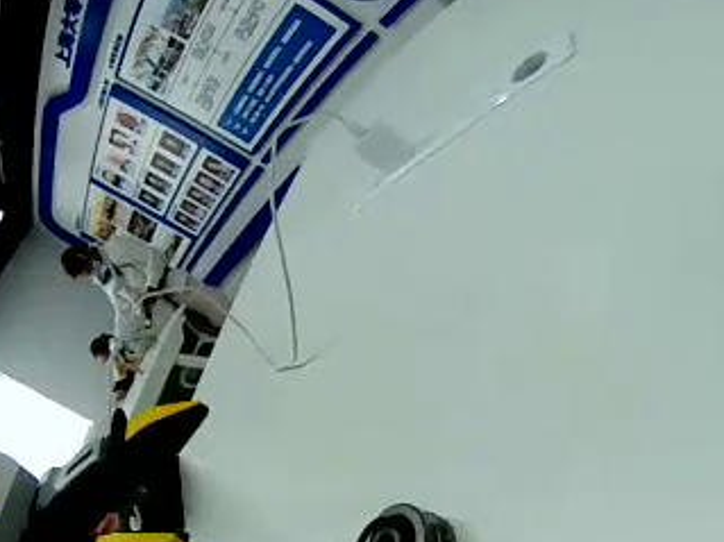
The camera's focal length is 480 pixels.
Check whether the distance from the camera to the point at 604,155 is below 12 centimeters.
Nope
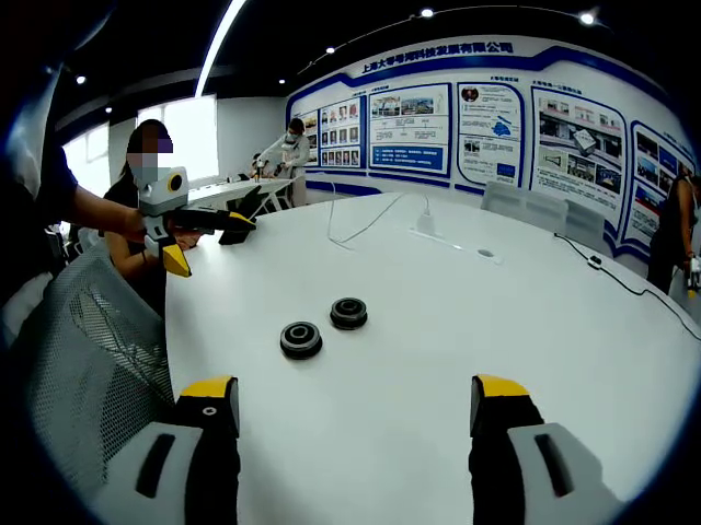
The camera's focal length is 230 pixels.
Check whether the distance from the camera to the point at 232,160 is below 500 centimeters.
Yep
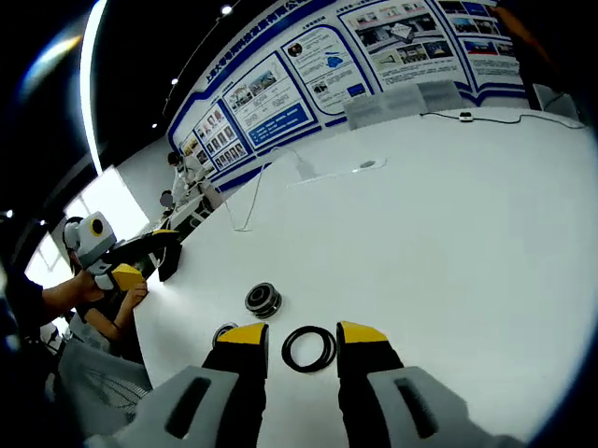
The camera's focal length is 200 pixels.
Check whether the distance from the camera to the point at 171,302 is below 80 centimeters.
Yep
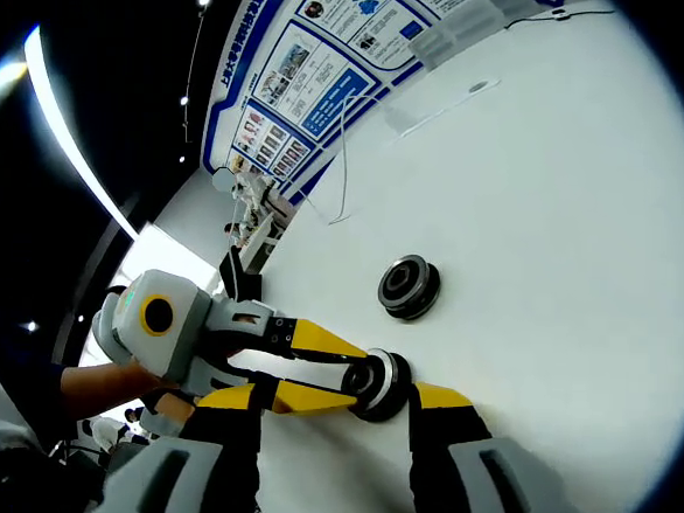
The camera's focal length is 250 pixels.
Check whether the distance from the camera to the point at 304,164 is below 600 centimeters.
Yep
